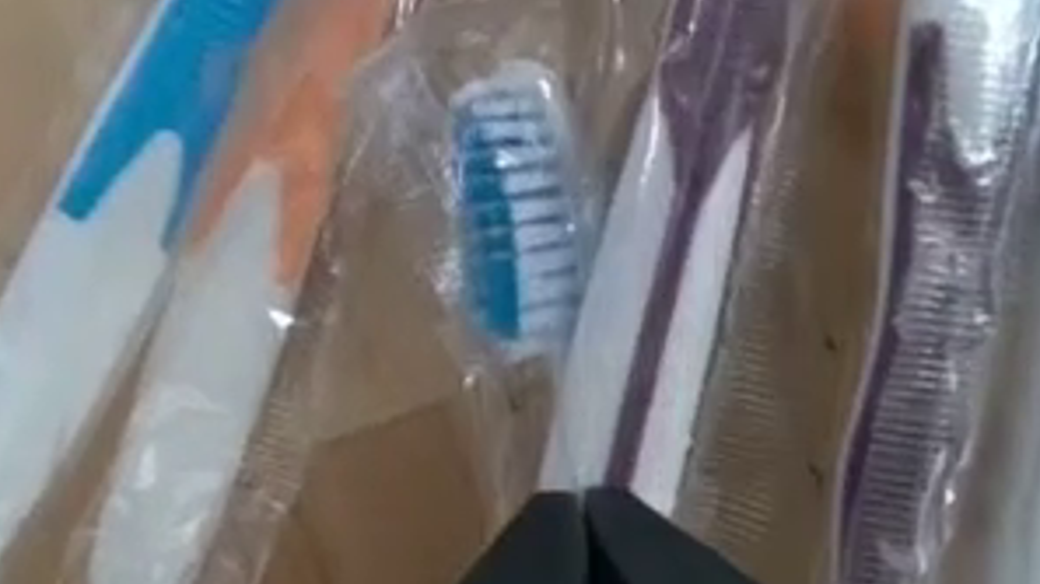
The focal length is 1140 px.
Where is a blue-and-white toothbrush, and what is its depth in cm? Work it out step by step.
Location: (82, 295)
Edge pixels: (73, 163), (183, 217)
Size in pixels = sqrt((183 - 73)**2 + (217 - 163)**2) = 123 px
Real size ~ 1.3 cm
Depth = focal length * real size / size in pixels = 1140 * 1.3 / 123 = 12.0 cm
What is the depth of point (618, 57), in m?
0.116
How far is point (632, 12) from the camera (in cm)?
11.6
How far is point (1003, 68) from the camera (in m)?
0.100
